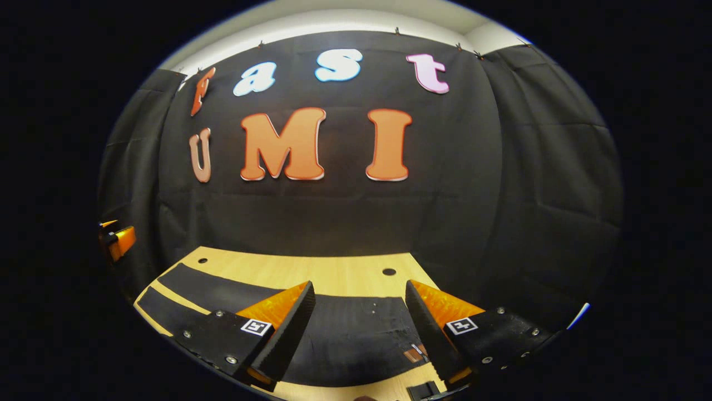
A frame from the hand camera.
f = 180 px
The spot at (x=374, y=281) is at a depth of 0.59 meters.
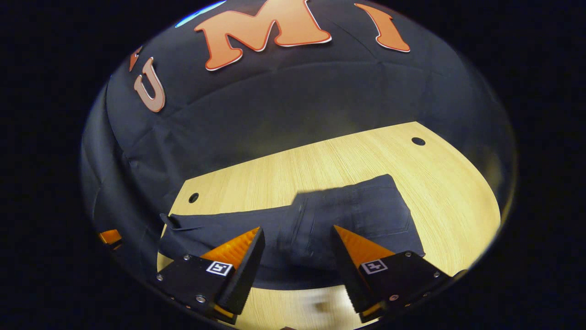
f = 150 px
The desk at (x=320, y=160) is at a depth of 0.47 meters.
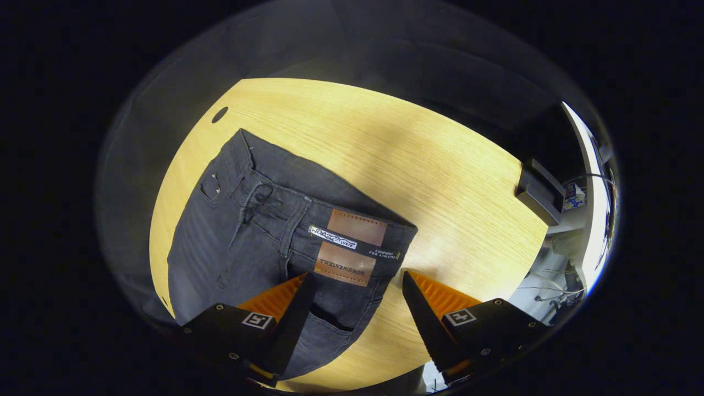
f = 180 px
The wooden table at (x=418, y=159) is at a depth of 0.17 meters.
